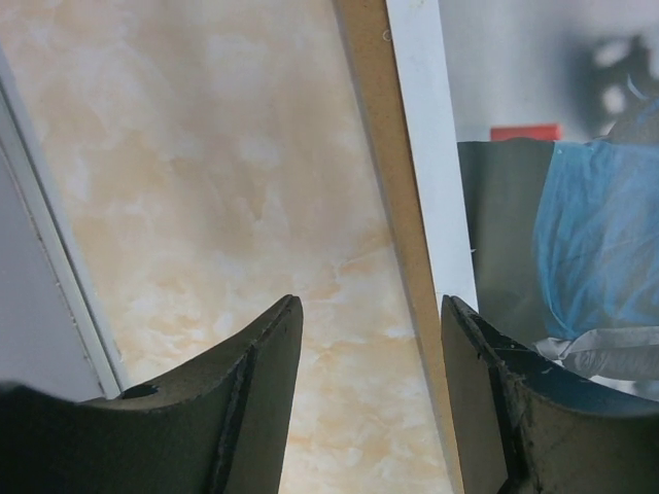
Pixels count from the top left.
- the spot at pixel (215, 132) depth estimate: 0.170 metres.
- distance camera to the spot at pixel (453, 256): 0.170 metres.
- depth excess of the spot at pixel (35, 94) over the spot at pixel (467, 457): 0.071 metres.
- depth of the spot at pixel (469, 173): 0.157 metres.
